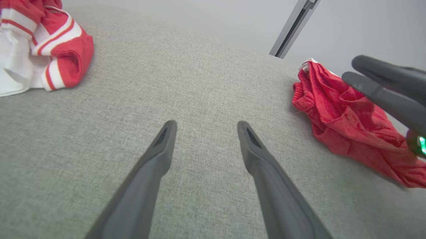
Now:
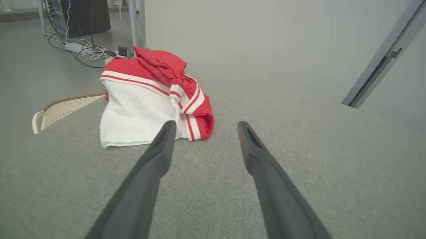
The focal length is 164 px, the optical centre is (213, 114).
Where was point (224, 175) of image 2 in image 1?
[93, 126]
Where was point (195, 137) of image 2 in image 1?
[56, 85]
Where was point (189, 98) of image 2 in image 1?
[49, 34]
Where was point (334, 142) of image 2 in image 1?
[241, 82]
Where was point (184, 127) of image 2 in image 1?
[39, 73]
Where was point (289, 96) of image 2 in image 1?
[205, 40]
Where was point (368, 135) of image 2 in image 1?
[278, 75]
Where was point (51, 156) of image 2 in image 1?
out of view
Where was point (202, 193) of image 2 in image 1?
[53, 151]
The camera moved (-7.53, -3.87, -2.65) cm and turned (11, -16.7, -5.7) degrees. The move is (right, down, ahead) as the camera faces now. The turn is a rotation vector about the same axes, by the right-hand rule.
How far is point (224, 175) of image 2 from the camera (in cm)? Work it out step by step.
Match in image 1: (93, 126)
Lens distortion: small
Without the rotation = (93, 126) rotated by (-11, 16.7, 5.7) degrees = (151, 146)
Parallax in x = 151 - 224 = -73 px
Pixels from centre = 151 - 213 = -62 px
Depth = (focal length * move right - pixels from centre * move ahead) / parallax = (164 * (-7.53) - (-62) * (-2.65)) / (-73) = (-1234.92 - 164.3) / (-73) = -1399.22 / (-73) = 19.2 cm
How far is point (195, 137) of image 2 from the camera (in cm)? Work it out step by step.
Match in image 1: (56, 85)
Lens distortion: too large to triangulate
Estimated depth: about 21.4 cm
